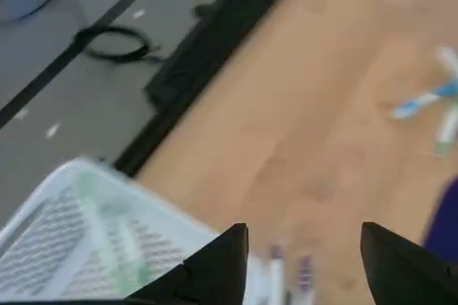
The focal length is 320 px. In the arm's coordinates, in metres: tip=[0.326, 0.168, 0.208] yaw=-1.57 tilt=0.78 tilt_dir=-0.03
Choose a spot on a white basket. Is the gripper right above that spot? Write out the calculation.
White basket: at (38, 264)
Going straight down, the gripper lands at: (282, 283)
Offset right in the image ≈ -0.211 m
Offset up in the image ≈ 0.018 m
Image right, in the arm's axes = (cos(yaw), sin(yaw)) = (cos(-1.57), sin(-1.57)) = (0.001, -1.000)
Image up, in the arm's axes = (-sin(yaw), cos(yaw)) = (1.000, 0.001)
Move = offset right × image right + offset up × image up = -0.211 × (0.001, -1.000) + 0.018 × (1.000, 0.001) = (0.018, 0.211) m
Target = tip + move = (0.326, 0.168) + (0.018, 0.211) = (0.344, 0.379) m
Distance to move = √(0.018² + 0.211²) = 0.212 m
Lined up (within 0.02 m)? 0.212 ≥ 0.02, so no
